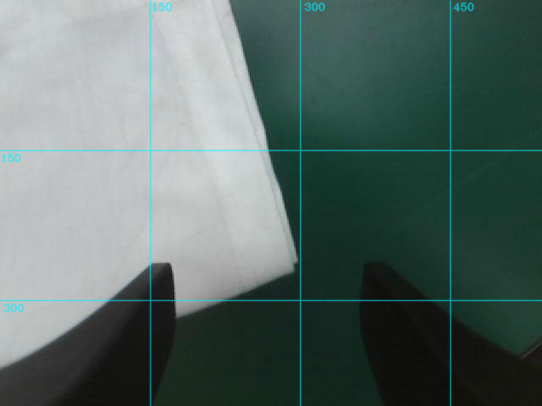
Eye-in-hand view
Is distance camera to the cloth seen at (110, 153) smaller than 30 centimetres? yes
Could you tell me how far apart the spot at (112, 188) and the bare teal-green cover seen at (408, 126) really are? around 12.1 centimetres
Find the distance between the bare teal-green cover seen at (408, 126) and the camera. around 16.9 centimetres
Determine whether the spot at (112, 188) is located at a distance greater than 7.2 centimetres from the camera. yes
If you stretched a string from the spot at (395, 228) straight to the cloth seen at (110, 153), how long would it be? around 12.2 centimetres
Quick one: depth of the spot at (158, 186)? around 16.9 centimetres
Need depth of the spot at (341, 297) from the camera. around 19.0 centimetres
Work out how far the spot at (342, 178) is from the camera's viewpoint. around 17.4 centimetres
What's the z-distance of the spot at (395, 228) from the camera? around 18.2 centimetres
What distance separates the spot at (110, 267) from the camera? around 17.7 centimetres
